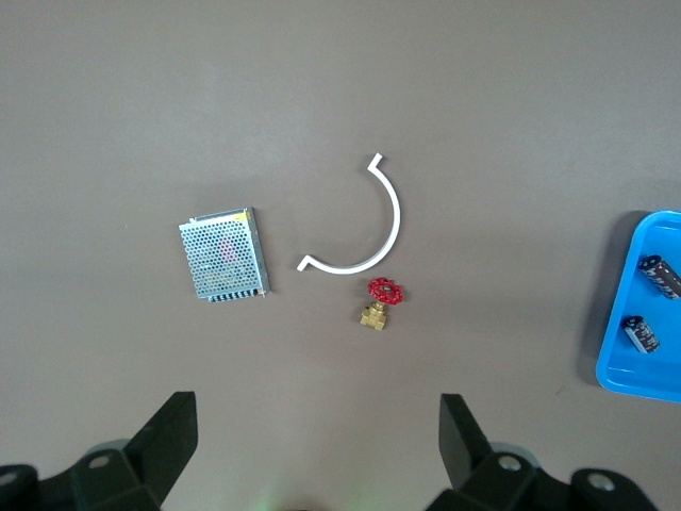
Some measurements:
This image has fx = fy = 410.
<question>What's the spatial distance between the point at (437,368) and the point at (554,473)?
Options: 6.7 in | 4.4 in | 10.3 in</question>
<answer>10.3 in</answer>
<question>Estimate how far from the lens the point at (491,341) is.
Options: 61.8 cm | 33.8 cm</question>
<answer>61.8 cm</answer>
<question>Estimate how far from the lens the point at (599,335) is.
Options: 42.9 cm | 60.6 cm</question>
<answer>60.6 cm</answer>
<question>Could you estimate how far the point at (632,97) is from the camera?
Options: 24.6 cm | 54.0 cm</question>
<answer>54.0 cm</answer>
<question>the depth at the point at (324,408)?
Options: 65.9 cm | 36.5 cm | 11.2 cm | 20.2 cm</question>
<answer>65.9 cm</answer>
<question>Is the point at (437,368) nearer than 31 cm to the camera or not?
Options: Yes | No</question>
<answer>No</answer>
